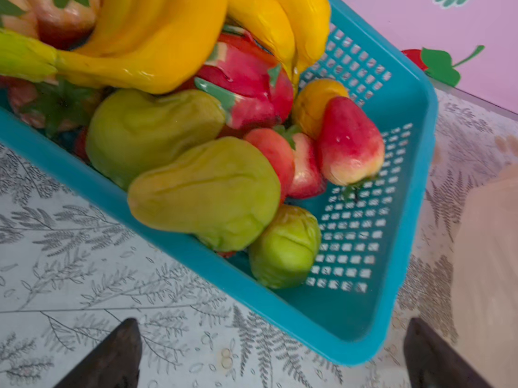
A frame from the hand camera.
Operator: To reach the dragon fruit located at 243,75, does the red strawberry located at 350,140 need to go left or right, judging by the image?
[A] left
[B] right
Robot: A
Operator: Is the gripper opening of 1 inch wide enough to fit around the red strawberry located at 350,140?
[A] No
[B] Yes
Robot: A
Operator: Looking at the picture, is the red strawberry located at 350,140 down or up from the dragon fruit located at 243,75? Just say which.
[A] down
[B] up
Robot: A
